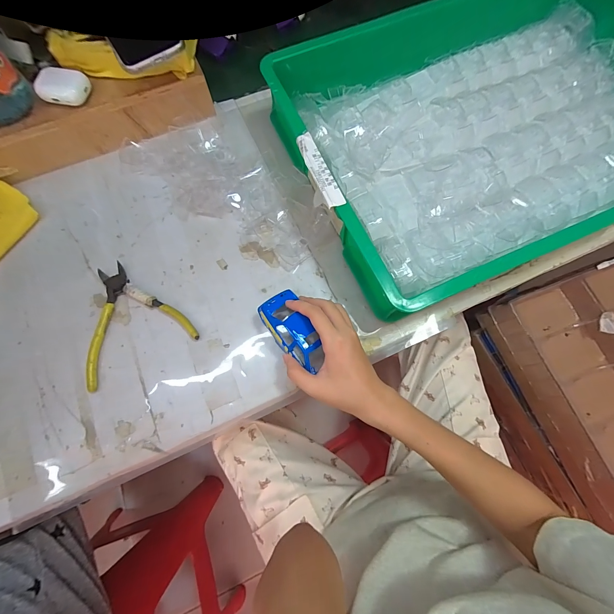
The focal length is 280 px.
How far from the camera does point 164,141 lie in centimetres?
40.7

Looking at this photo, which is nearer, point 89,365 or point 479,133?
point 89,365

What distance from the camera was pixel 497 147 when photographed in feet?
1.32

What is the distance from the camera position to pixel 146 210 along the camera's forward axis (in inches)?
15.52

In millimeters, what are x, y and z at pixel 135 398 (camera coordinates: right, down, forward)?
(-197, 105, 326)

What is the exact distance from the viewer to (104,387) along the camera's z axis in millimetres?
330

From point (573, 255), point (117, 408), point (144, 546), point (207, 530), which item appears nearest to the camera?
point (117, 408)

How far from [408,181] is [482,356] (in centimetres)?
41.7

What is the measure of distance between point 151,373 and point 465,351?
0.53 metres

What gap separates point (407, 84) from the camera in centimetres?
41.7

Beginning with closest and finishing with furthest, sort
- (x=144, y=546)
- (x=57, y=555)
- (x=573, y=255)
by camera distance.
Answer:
(x=573, y=255), (x=57, y=555), (x=144, y=546)

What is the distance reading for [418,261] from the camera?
353 mm

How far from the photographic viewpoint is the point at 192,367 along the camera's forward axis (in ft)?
1.11

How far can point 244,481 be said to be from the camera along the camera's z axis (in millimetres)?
491

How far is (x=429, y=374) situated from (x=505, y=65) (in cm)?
51.9

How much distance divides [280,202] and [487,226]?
0.895 ft

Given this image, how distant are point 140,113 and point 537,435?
34.15 inches

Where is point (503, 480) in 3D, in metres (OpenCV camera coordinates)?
(0.202, 0.179, 0.291)

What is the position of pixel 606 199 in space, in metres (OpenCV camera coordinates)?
(0.403, -0.145, 0.381)

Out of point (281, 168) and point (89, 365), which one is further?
point (281, 168)

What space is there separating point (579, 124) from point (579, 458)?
1.722 feet

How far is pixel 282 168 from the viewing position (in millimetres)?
411

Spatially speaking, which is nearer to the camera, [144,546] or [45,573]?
[45,573]
